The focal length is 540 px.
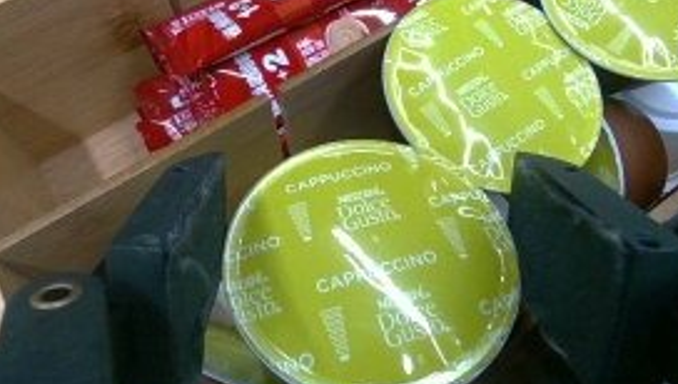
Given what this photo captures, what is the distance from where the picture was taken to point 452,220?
0.09m

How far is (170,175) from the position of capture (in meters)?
0.09

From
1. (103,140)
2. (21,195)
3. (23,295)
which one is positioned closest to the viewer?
(23,295)

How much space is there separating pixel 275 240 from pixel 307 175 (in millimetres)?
12

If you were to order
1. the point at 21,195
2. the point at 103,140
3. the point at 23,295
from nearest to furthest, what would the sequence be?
the point at 23,295 < the point at 21,195 < the point at 103,140

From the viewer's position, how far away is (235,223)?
8.5cm

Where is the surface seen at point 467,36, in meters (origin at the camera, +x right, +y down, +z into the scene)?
(0.030, -0.037, 0.127)

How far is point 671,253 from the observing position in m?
0.07

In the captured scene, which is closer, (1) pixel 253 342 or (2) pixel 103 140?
(1) pixel 253 342

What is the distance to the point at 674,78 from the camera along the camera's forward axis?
12.9 cm

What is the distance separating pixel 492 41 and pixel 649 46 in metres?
0.04

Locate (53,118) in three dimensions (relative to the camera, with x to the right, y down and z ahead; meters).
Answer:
(-0.097, -0.025, 0.179)

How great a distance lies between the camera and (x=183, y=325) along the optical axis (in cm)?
7.2

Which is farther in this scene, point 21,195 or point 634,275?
point 21,195

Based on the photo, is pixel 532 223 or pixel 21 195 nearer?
pixel 532 223

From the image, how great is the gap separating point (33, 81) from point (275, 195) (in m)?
0.12

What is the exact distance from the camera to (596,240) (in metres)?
0.07

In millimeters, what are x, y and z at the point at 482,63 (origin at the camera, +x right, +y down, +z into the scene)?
(33, -30, 125)

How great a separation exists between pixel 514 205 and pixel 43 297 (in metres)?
0.07

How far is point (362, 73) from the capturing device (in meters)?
0.14

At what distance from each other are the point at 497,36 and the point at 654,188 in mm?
58

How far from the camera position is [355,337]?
76mm

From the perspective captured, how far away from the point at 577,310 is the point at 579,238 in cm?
1.0
